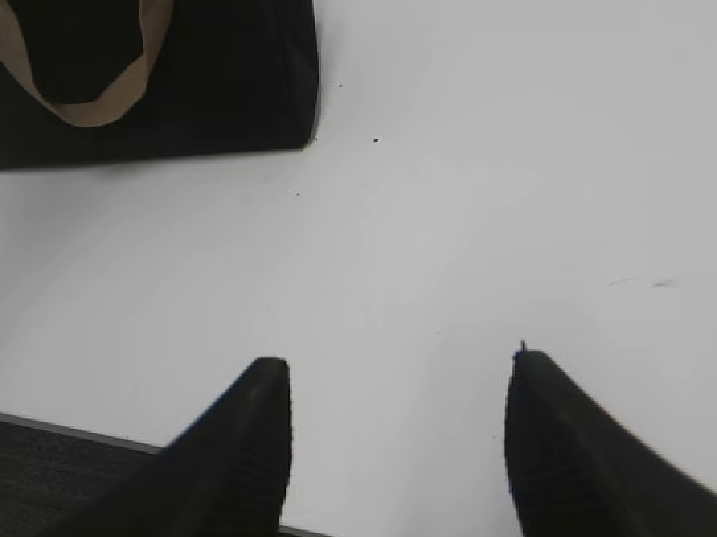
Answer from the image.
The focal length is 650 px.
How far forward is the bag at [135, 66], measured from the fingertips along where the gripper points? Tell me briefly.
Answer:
About 336 millimetres, forward only.
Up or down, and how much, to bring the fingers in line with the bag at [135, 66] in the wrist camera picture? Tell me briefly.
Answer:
20 millimetres up.
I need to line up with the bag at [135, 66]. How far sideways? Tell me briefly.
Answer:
Should be 162 millimetres to the left.
